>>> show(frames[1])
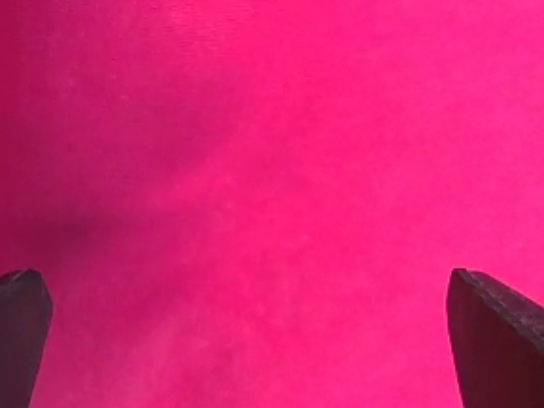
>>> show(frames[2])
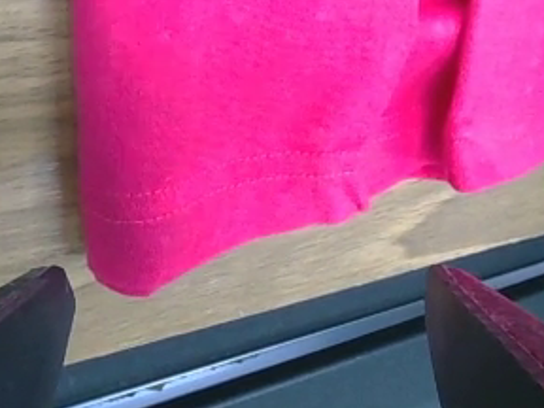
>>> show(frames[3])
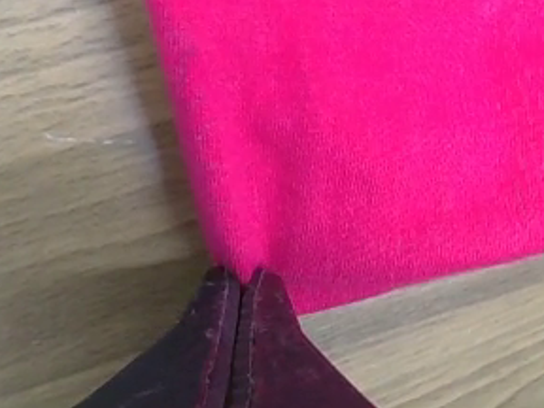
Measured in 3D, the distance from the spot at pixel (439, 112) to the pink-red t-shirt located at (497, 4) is 25 millimetres.
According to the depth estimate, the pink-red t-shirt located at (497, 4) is 148 millimetres from the camera.
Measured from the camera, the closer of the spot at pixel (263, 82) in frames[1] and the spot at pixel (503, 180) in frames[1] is the spot at pixel (263, 82) in frames[1].
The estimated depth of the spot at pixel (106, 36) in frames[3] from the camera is 129 millimetres.
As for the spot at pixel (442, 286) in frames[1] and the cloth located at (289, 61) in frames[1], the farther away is the spot at pixel (442, 286) in frames[1].
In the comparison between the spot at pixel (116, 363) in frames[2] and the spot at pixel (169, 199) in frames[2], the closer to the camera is the spot at pixel (169, 199) in frames[2].
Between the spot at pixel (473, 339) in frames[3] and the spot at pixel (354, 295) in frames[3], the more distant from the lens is the spot at pixel (473, 339) in frames[3].
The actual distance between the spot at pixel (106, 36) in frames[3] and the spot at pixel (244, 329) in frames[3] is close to 57 millimetres.
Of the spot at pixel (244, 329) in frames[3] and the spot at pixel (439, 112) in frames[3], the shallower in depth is the spot at pixel (244, 329) in frames[3].
